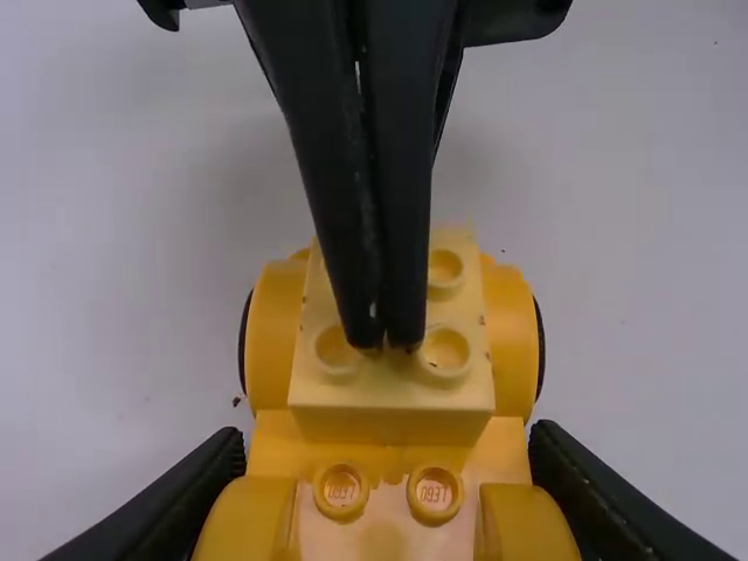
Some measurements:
Euclidean distance to the pale yellow block seen at (x=393, y=394) from fingertips ... 3.2cm
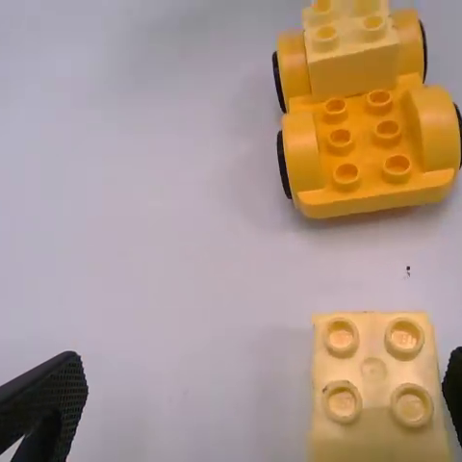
Euclidean distance to the pale yellow block seen at (x=354, y=49) from fingertips ... 11.0cm
